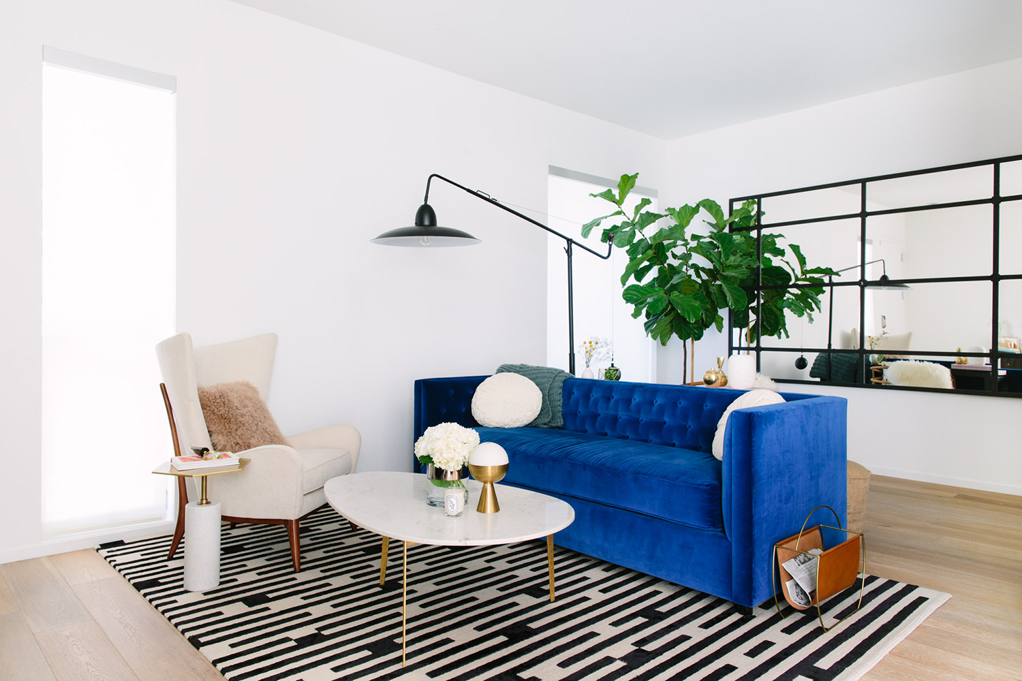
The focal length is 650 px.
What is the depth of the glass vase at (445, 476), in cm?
244.5
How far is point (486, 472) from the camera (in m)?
2.39
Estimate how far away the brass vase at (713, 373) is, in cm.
422.7
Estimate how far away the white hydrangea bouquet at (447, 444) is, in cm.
243.4
